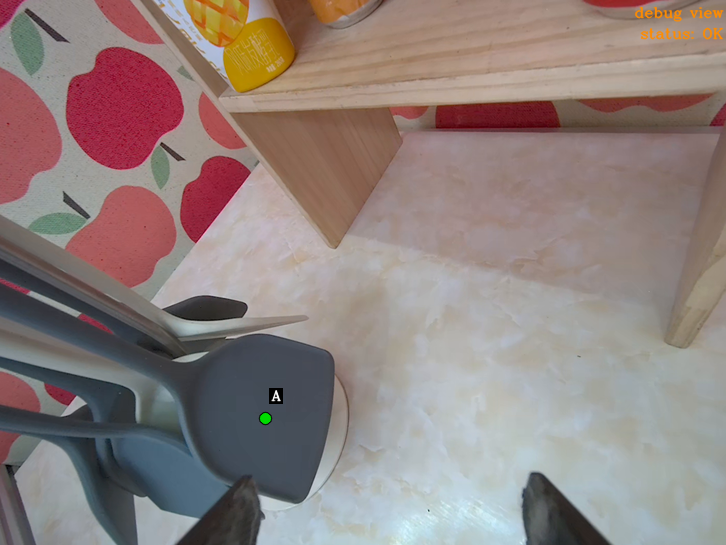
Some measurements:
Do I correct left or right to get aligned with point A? I'm going with left.
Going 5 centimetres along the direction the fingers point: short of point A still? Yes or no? yes
